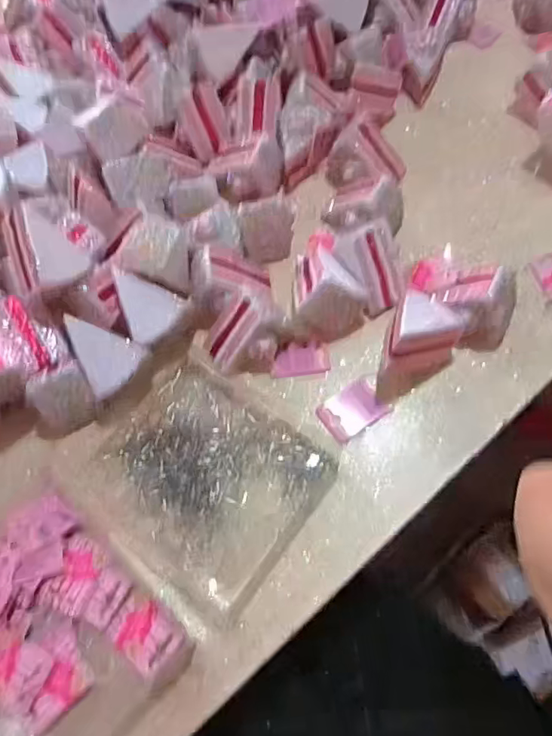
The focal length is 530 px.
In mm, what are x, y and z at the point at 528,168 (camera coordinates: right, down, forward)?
(299, -237, 629)

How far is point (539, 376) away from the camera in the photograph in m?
0.519

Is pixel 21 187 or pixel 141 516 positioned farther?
pixel 21 187

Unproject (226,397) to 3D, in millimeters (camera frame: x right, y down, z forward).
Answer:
(-50, 30, 534)

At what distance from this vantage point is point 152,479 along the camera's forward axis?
499 mm

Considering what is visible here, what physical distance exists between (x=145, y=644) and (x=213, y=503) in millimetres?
125

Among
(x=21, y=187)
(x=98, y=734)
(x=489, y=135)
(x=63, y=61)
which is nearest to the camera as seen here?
(x=98, y=734)

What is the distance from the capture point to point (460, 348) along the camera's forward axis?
1.771 feet

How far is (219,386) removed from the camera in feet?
1.768

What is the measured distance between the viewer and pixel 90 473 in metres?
0.506

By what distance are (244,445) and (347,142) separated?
368 mm

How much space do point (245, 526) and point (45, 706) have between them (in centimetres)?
20.7

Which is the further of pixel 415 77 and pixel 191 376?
pixel 415 77

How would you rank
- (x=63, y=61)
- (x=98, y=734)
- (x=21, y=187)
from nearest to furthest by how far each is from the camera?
(x=98, y=734)
(x=21, y=187)
(x=63, y=61)

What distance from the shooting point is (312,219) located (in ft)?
2.130

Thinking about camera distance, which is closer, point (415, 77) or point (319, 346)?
point (319, 346)

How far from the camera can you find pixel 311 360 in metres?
0.546

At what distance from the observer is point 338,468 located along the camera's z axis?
495 millimetres

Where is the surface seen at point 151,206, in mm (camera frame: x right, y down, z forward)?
(-138, -179, 587)

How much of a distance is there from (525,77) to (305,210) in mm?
308

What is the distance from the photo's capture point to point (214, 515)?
484mm

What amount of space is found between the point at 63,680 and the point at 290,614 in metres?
0.190

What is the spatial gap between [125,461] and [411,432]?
0.277 m
